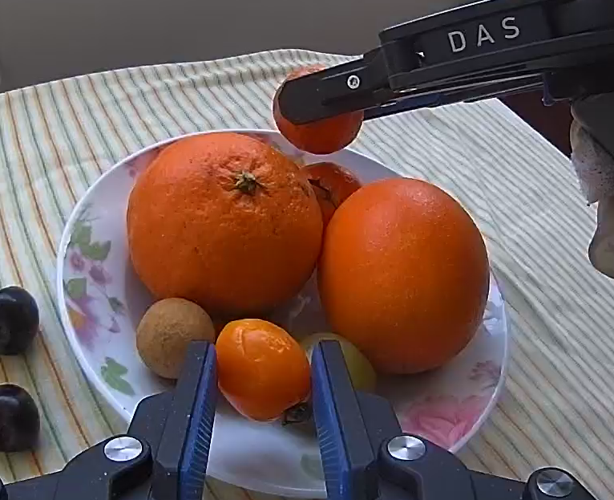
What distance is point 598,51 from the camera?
0.345 ft

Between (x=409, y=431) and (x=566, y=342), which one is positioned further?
(x=566, y=342)

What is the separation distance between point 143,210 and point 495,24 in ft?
0.405

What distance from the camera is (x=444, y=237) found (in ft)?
0.519

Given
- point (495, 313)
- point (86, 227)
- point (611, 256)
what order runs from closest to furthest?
point (611, 256) → point (86, 227) → point (495, 313)

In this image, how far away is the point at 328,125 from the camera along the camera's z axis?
7.66 inches

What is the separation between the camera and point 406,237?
157 millimetres

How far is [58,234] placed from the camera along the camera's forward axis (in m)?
0.204

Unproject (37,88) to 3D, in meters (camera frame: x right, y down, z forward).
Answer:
(-0.174, -0.105, 0.274)

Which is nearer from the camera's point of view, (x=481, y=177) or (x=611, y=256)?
(x=611, y=256)

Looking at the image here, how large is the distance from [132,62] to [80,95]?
10.76 inches

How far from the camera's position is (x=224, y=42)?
1.889ft

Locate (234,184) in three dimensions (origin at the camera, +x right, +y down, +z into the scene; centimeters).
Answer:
(-2.4, -2.1, 16.0)

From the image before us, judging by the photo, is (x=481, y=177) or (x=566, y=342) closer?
(x=566, y=342)

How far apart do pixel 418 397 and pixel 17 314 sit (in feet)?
0.480

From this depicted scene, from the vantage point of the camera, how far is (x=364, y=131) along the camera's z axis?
337mm

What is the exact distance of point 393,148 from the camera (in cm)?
33.1

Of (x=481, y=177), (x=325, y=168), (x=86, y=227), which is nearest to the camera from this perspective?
(x=86, y=227)

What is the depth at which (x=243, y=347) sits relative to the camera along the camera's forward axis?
11.8 cm

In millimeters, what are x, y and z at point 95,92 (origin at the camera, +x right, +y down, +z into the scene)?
(-136, -102, 287)

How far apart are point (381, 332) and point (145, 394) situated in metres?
0.076

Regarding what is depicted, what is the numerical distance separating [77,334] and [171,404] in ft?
0.204

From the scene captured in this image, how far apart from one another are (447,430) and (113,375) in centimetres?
10.7
